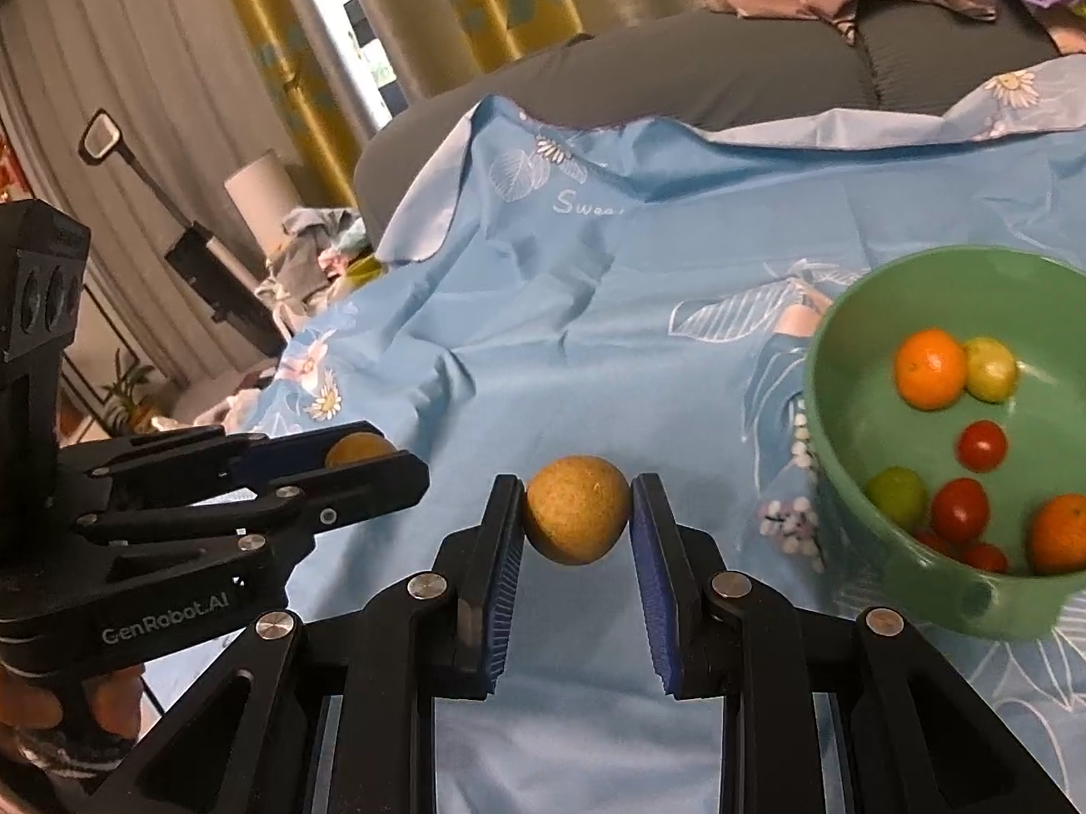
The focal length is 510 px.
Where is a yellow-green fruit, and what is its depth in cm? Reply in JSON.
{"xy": [577, 501], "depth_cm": 10.7}
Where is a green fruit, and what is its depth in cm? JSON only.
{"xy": [896, 490], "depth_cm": 19.7}
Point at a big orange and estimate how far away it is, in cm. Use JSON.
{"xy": [929, 359], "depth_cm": 23.2}
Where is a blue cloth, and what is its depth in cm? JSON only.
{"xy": [480, 359], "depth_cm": 42.2}
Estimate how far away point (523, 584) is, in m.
0.268
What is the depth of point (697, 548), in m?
0.092
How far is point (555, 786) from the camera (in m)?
0.164
